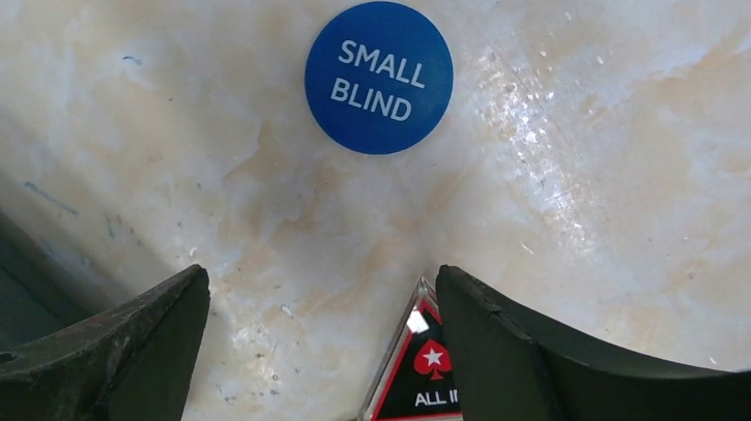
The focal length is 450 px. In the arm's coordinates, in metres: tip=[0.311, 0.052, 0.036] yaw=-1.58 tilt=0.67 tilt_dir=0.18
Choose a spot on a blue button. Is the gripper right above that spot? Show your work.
Blue button: at (377, 80)
Spot straight below the gripper: (334, 255)
Offset right in the picture ≈ 0.015 m
Offset up in the picture ≈ 0.063 m
Picture right, in the arm's axes = (cos(yaw), sin(yaw)) = (cos(-1.58), sin(-1.58)) = (-0.009, -1.000)
Picture up, in the arm's axes = (-sin(yaw), cos(yaw)) = (1.000, -0.009)
Move = offset right * picture right + offset up * picture up = 0.015 * (-0.009, -1.000) + 0.063 * (1.000, -0.009) = (0.063, -0.016) m
Target = tip + move = (0.311, 0.052) + (0.063, -0.016) = (0.374, 0.036) m
Length of the move = sqrt(0.063^2 + (-0.016)^2) = 0.065 m
Lined up (within 0.02 m)? 0.065 >= 0.02, so no
